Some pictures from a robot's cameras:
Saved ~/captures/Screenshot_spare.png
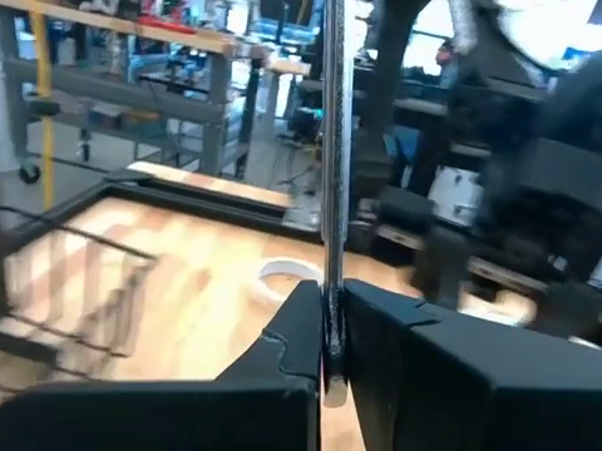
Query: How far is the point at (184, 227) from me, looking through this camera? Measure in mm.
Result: 598 mm
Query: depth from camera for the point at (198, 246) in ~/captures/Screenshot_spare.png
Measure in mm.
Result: 558 mm
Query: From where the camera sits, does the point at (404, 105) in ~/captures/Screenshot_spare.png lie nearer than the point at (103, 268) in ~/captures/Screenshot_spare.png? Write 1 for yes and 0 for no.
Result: 0
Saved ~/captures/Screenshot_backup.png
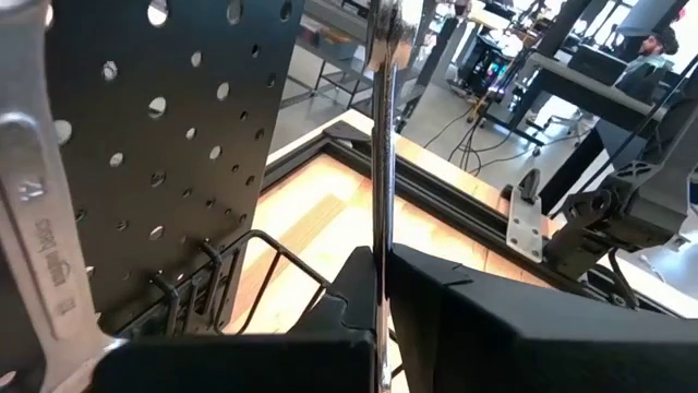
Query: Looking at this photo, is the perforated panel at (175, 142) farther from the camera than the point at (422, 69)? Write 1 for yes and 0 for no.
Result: 0
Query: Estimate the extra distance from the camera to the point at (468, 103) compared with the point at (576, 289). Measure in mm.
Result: 3173 mm
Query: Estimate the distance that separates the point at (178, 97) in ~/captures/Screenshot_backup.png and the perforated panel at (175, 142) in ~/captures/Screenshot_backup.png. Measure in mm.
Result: 16 mm
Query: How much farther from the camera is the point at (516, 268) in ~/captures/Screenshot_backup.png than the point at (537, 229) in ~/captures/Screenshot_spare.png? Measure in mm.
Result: 216 mm
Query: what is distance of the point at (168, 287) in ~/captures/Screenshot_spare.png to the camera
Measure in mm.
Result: 465 mm
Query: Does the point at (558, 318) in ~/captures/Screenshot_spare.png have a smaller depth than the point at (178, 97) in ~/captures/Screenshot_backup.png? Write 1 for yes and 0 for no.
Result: 0
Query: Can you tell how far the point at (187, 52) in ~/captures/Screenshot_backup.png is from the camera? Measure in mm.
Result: 103 mm
